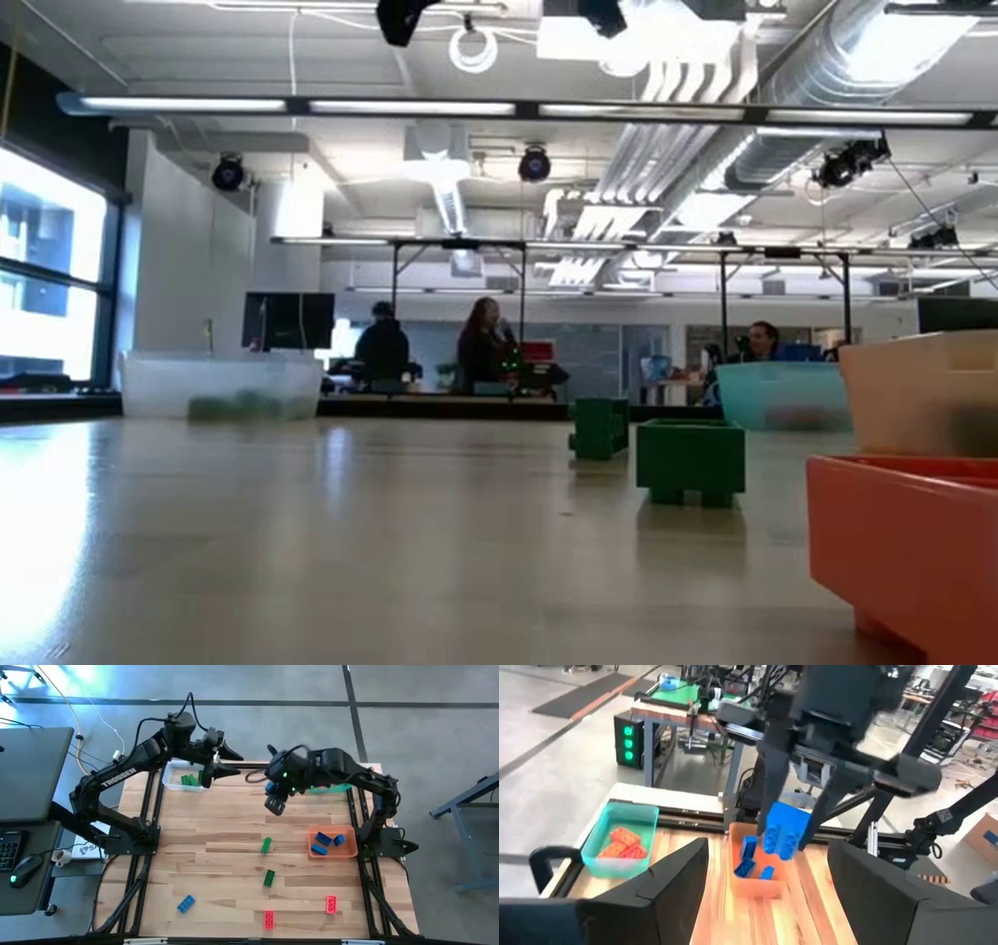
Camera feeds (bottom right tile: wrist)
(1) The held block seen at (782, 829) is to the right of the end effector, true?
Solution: yes
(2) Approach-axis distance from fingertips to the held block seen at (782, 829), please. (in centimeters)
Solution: 11.7 centimeters
